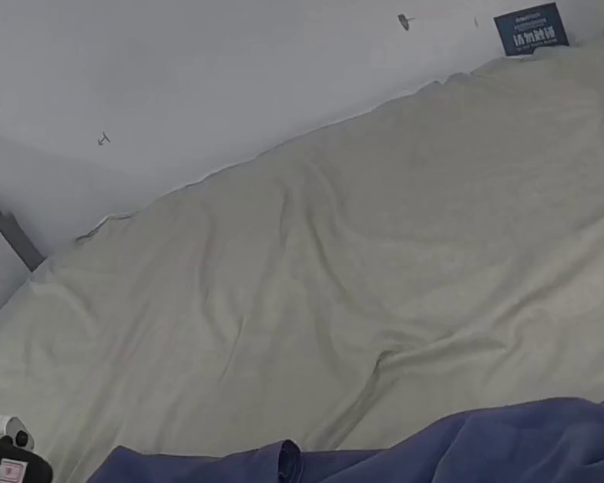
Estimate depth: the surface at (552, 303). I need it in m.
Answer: 0.289
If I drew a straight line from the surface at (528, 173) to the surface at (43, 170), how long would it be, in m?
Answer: 1.564
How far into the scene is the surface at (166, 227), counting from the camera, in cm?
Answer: 92.7
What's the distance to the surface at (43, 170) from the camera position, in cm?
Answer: 143.4
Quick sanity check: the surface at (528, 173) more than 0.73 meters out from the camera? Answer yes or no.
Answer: no
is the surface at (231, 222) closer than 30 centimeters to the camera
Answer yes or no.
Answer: no
